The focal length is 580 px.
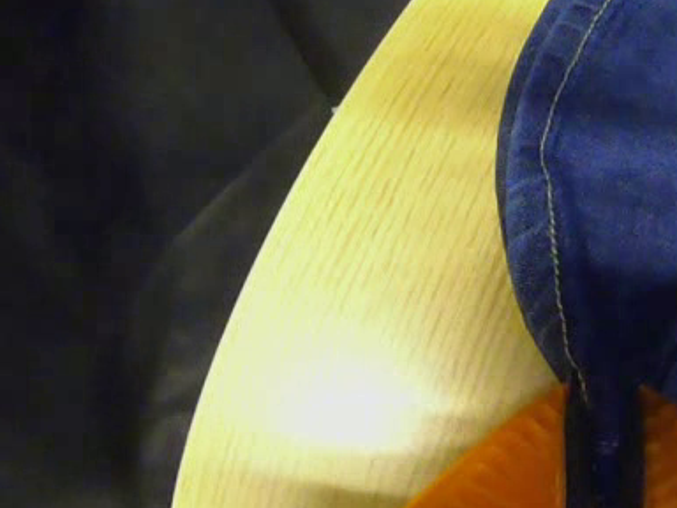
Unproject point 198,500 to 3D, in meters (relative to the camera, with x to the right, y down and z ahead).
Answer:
(-0.051, 0.079, 0.151)

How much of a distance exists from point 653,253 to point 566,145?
0.04 meters

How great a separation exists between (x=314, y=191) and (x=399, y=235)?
0.095 feet

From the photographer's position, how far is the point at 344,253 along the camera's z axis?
159mm

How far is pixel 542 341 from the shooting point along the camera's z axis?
0.461ft

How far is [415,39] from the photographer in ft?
0.56

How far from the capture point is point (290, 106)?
0.65 meters

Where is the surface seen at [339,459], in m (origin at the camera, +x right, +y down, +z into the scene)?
(-0.005, 0.063, 0.148)

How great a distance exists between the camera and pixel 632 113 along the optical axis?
5.56 inches

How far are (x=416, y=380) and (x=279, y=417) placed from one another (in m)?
0.04

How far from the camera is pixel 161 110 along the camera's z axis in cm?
50.0

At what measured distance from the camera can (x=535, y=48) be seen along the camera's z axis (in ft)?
0.51

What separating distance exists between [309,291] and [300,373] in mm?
25

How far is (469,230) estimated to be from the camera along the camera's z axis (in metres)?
0.15

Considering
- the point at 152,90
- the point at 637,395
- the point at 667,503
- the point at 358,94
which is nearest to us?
the point at 667,503

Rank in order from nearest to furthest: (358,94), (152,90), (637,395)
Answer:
(637,395), (358,94), (152,90)

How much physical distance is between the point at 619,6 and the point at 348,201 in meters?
0.11

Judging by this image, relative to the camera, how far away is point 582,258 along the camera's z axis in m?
0.14

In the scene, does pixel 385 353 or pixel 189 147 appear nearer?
pixel 385 353

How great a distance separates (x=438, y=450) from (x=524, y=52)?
13.5cm

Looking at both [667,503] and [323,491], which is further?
[323,491]

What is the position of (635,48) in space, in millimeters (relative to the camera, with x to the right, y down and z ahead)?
(87, -72, 143)

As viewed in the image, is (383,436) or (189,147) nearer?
(383,436)
